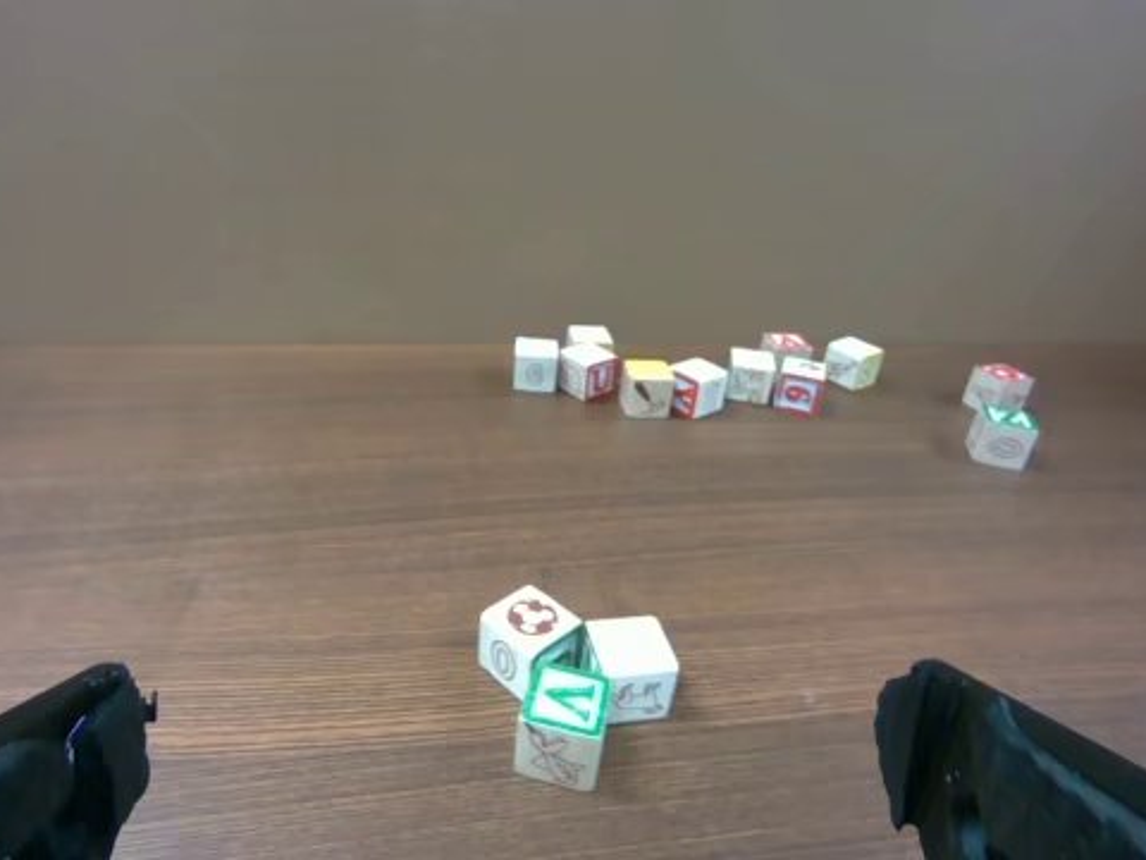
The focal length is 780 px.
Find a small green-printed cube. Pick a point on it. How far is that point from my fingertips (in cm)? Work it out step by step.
Where the fingertips would meet: at (516, 706), depth ≈ 9.5 cm
Small green-printed cube: at (562, 717), depth ≈ 27.4 cm
Forward = object depth − fingertip depth = 27.4 − 9.5 = 17.9 cm
Right of the fingertips ≈ 1.4 cm
Down from the fingertips ≈ 6.8 cm
Straight-line distance = √(forward² + right² + down²) = √(17.9² + 1.4² + 6.8²) = 19.2 cm
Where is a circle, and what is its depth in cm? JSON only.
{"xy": [504, 660], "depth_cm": 31.5}
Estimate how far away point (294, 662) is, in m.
0.33
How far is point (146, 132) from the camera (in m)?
0.52
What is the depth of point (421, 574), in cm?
38.0
